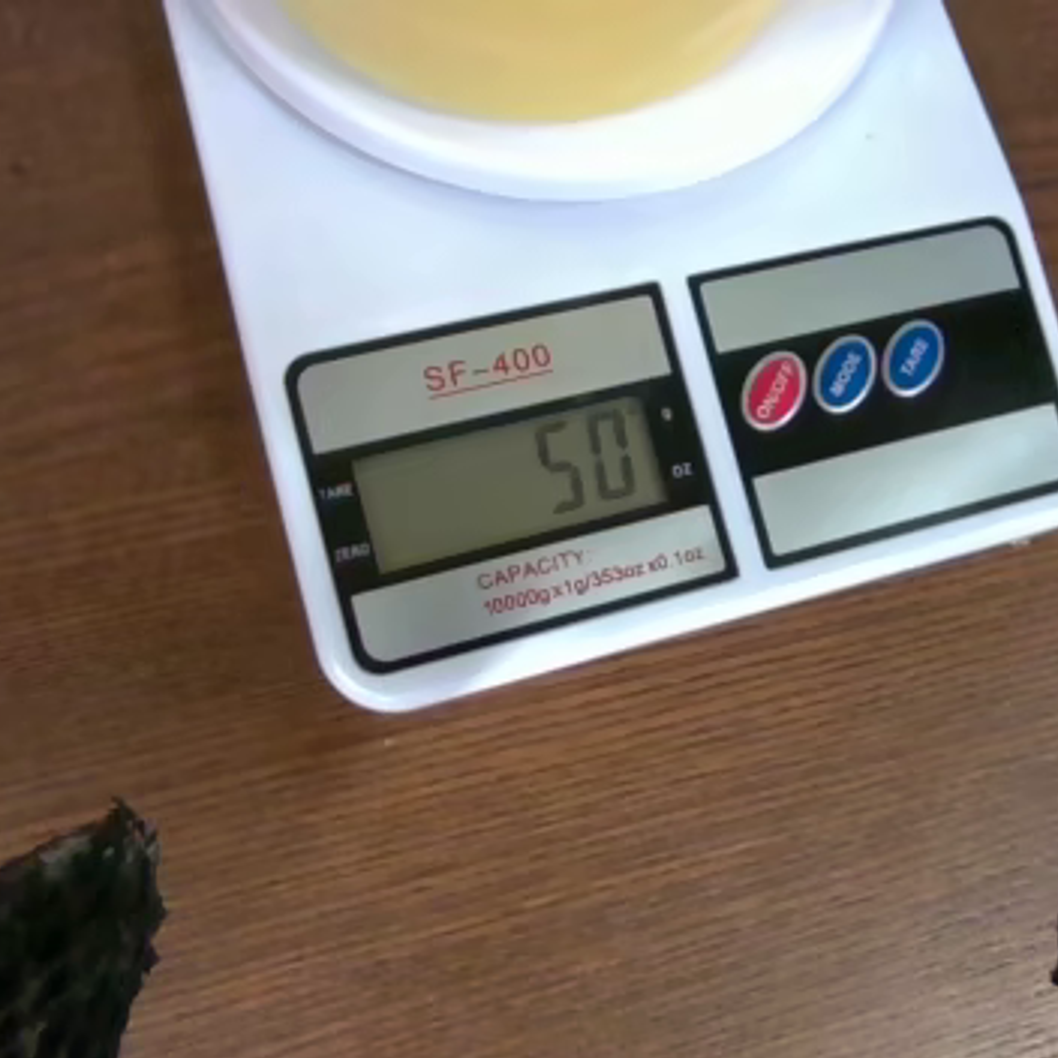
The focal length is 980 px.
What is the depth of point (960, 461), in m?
0.187
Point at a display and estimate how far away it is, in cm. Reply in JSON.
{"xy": [509, 482], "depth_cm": 17.2}
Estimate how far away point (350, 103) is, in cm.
16.7
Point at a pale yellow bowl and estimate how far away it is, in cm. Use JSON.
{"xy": [488, 58], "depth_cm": 16.4}
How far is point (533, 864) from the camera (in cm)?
17.6
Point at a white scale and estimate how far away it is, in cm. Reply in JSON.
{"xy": [662, 365], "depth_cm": 17.9}
